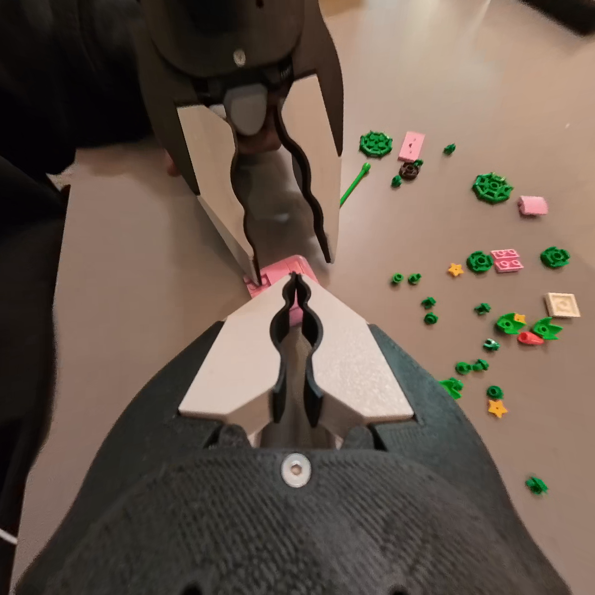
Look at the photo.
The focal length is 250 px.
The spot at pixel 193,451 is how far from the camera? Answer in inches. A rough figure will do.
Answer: 2 in.
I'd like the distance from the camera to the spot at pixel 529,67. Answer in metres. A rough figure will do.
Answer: Around 0.26 m.
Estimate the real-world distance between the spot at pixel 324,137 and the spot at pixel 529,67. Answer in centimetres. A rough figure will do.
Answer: ~29 cm
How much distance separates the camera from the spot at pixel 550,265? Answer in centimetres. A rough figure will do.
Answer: I'd estimate 18 cm.
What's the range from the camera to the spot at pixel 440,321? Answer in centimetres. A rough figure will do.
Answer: The camera is 17 cm from the spot at pixel 440,321.
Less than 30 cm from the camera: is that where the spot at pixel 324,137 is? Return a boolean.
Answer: True
